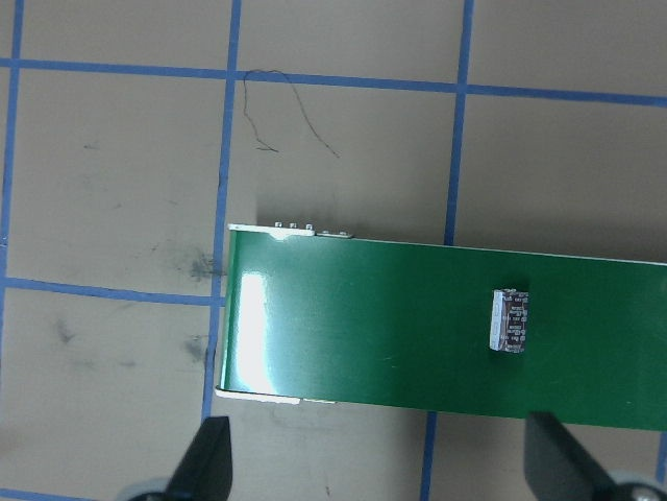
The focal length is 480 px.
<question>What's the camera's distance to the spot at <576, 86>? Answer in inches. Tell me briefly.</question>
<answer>19.3 inches from the camera.</answer>
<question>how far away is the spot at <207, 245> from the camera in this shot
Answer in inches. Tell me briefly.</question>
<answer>Roughly 20.4 inches from the viewpoint.</answer>
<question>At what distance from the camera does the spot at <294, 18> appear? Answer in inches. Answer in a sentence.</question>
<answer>It's 19.8 inches away.</answer>
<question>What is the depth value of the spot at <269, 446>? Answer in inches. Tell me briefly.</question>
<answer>Around 20.5 inches.</answer>
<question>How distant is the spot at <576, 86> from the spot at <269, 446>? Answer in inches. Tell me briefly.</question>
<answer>About 19.5 inches.</answer>
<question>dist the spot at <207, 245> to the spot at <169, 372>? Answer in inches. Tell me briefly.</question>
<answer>Somewhere around 5.7 inches.</answer>
